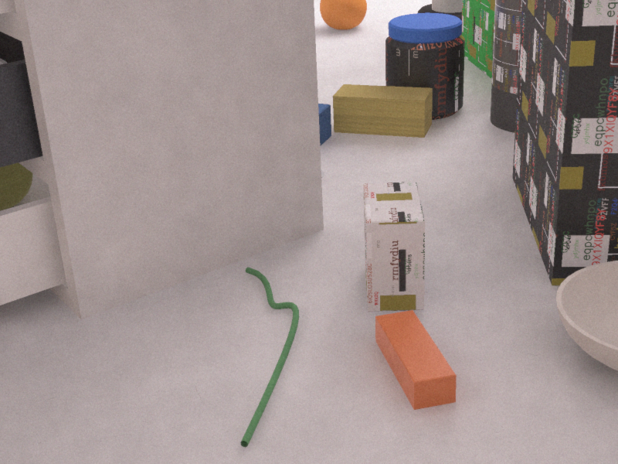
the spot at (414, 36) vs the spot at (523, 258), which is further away The spot at (414, 36)
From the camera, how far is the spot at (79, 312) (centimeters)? Approximately 61.2 centimeters
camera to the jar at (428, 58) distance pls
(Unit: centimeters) Approximately 91.4 centimeters
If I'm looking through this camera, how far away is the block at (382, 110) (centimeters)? Approximately 90.2 centimeters
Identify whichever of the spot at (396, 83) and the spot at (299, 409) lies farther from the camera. The spot at (396, 83)
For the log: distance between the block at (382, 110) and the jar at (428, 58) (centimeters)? Approximately 7.2 centimeters
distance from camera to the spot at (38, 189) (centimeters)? Approximately 77.4 centimeters
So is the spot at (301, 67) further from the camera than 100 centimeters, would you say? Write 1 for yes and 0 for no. 0
